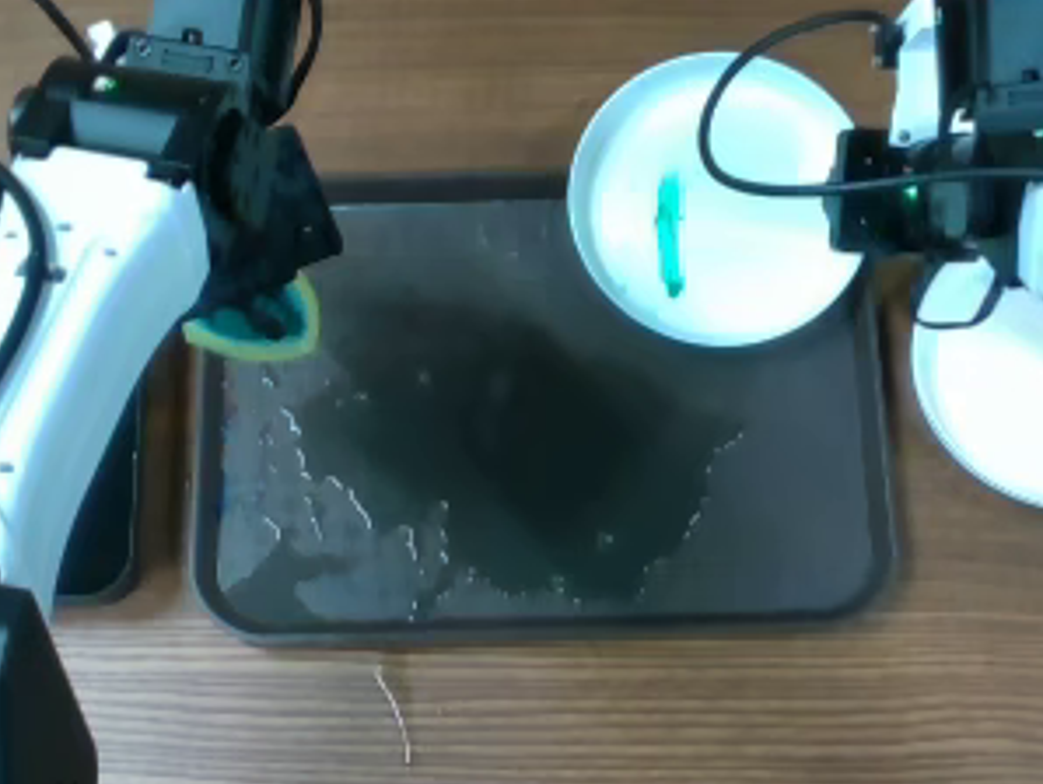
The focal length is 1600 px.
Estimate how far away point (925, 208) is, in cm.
82.6
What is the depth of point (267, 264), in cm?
75.8
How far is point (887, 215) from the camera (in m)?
0.869
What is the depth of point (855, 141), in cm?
85.8
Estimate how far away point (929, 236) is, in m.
0.843
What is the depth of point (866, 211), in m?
0.866
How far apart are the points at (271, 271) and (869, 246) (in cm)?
32.8
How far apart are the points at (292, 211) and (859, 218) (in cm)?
31.0
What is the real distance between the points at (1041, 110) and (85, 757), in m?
0.519
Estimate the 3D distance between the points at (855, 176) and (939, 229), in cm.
6.4
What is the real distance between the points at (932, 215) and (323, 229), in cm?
31.4
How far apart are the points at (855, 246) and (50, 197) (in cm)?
46.9
